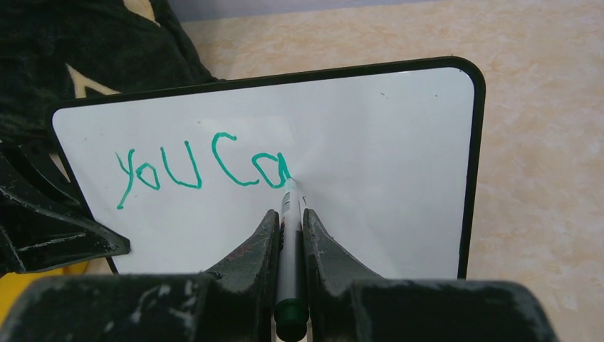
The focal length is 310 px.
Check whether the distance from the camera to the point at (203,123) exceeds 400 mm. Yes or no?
No

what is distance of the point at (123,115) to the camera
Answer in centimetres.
Maybe 21.5 cm.

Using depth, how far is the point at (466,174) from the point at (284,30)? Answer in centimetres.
Roughly 44.7 cm.

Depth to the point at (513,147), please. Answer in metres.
I'd say 0.346 m.

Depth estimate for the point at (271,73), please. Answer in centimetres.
Maybe 48.4 cm.

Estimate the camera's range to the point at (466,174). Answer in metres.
0.188 m, roughly.

